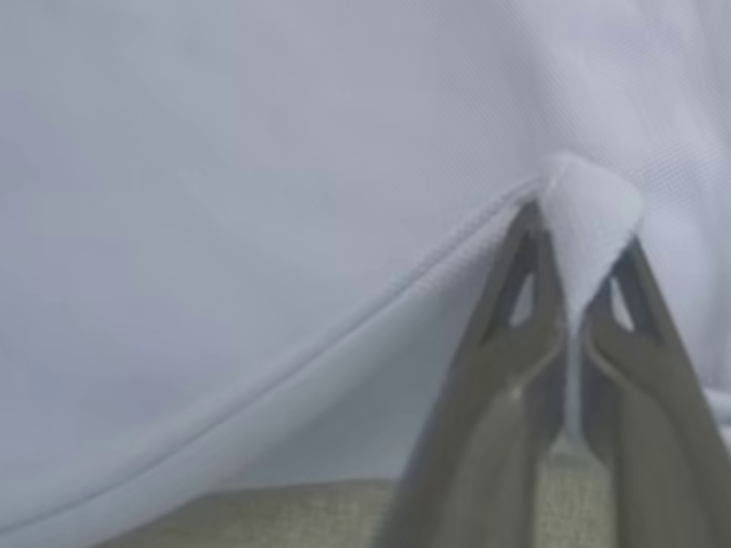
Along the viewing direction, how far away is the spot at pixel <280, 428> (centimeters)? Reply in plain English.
Relative to the camera, the spot at pixel <280, 428> sits at a depth of 16.5 cm.
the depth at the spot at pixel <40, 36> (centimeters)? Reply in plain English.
Seen from the camera, the spot at pixel <40, 36> lies at a depth of 23.0 cm.
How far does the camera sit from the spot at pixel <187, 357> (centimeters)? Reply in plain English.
From the viewpoint of this photo, the spot at pixel <187, 357> is 17.7 cm away.
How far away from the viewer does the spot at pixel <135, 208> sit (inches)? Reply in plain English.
The range from the camera to the spot at pixel <135, 208> is 7.7 in.
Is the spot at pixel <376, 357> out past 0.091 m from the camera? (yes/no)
yes
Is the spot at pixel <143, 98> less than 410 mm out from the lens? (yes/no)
yes
